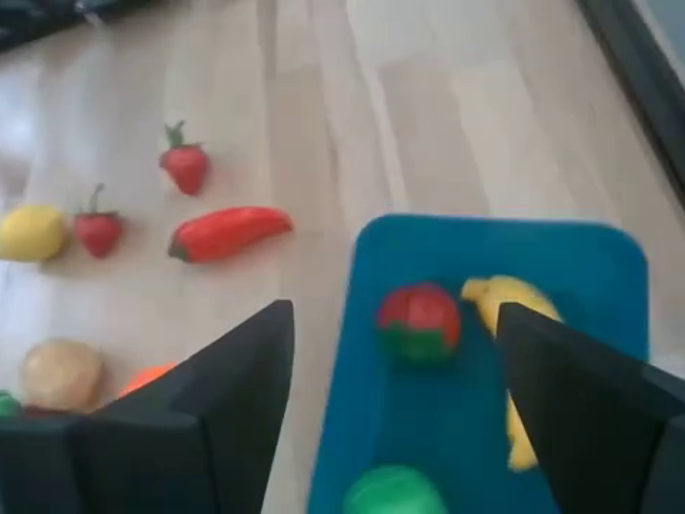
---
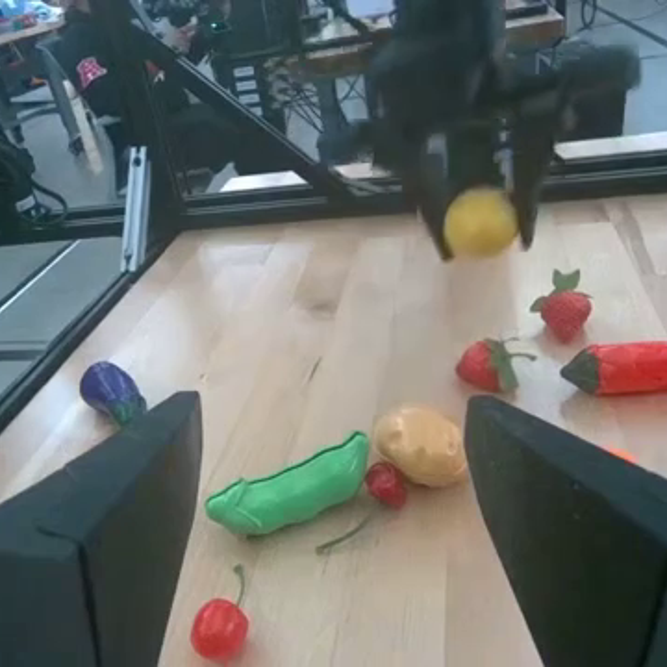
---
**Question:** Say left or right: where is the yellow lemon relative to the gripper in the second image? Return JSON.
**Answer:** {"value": "right"}

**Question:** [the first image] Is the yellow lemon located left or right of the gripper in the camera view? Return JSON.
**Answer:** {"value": "left"}

